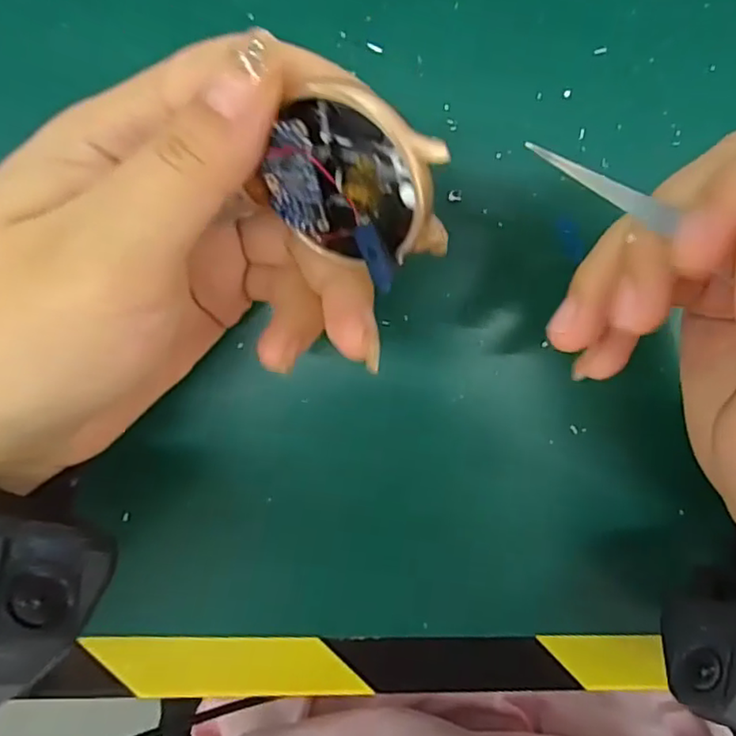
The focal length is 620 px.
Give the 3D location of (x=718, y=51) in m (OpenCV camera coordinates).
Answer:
(0.128, -0.116, 0.199)

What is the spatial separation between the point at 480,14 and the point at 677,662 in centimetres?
21.0

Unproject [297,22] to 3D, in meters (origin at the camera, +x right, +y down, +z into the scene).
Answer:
(-0.021, -0.114, 0.201)

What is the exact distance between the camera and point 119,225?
129 millimetres

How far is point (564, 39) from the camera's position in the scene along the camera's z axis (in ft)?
0.66

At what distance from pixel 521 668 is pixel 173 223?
0.21m

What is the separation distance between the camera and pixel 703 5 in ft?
0.64

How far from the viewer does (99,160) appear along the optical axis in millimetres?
137

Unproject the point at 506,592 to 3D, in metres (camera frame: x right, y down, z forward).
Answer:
(0.061, 0.092, 0.261)

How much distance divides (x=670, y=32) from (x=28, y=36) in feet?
0.69

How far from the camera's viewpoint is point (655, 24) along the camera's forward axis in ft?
0.65

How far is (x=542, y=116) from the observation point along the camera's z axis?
204 millimetres

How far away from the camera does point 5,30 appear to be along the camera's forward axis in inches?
7.99

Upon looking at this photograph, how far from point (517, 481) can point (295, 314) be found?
0.477 feet

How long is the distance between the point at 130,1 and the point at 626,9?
16.5 centimetres

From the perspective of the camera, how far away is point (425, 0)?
0.20m

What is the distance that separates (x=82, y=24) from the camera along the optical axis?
0.666ft
